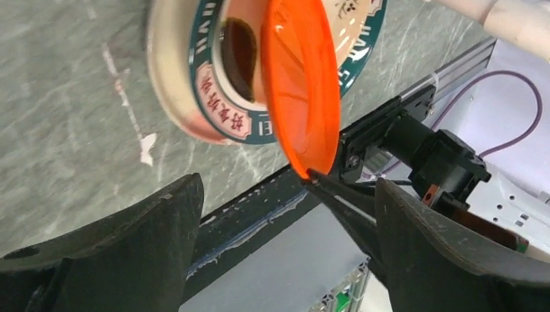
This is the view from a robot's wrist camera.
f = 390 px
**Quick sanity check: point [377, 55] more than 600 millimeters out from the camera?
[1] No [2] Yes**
1

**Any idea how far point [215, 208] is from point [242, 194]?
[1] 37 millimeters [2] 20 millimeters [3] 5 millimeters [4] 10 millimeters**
1

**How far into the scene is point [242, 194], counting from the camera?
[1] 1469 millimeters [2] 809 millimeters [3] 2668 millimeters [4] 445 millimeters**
4

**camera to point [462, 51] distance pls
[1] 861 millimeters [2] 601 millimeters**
2

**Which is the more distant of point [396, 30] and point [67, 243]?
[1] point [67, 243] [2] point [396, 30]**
2

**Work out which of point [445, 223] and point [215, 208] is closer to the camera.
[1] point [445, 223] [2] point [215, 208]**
1

